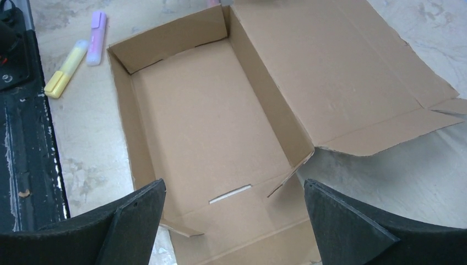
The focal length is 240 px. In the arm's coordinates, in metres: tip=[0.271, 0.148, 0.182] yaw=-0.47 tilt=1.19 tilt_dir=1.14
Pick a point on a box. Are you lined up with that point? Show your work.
Box: at (263, 80)
Where the gripper would land if lowered vertically: (247, 205)
Error right in the image ≈ 0.026 m
Error up in the image ≈ 0.163 m
Image right, in the arm's axes = (cos(yaw), sin(yaw)) = (cos(-0.47), sin(-0.47)) = (0.892, -0.453)
Image up, in the arm's axes = (-sin(yaw), cos(yaw)) = (0.453, 0.892)
Move = error right × image right + error up × image up = 0.026 × (0.892, -0.453) + 0.163 × (0.453, 0.892) = (0.097, 0.134) m
New position = tip + move = (0.271, 0.148) + (0.097, 0.134) = (0.368, 0.282) m
Length of the move = √(0.097² + 0.134²) = 0.165 m
Lined up (within 0.02 m)? 0.165 ≥ 0.02, so no
